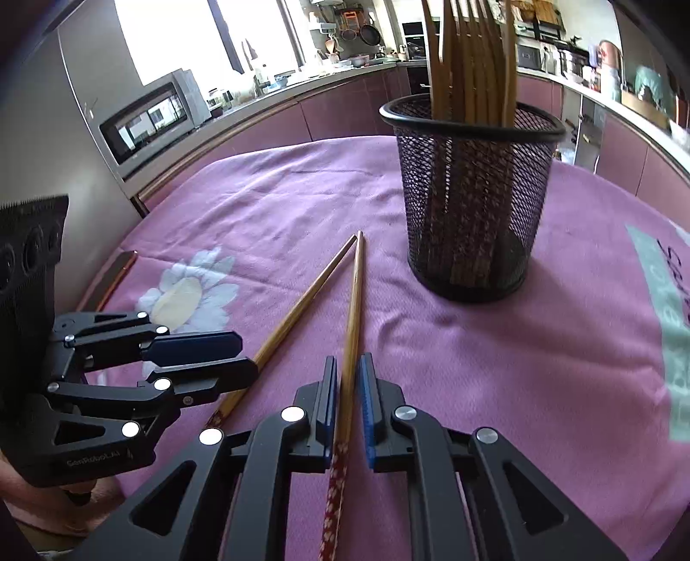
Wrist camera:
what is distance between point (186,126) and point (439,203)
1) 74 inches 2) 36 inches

2)

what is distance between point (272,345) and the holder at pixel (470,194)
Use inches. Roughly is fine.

5 inches.

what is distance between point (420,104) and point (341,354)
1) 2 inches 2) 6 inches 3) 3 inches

2)

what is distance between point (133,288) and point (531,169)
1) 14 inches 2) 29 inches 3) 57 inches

1)

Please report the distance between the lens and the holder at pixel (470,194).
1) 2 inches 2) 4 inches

2)

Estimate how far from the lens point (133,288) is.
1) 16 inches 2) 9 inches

2)

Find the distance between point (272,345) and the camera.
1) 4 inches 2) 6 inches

2)

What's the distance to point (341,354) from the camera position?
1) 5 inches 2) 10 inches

1)

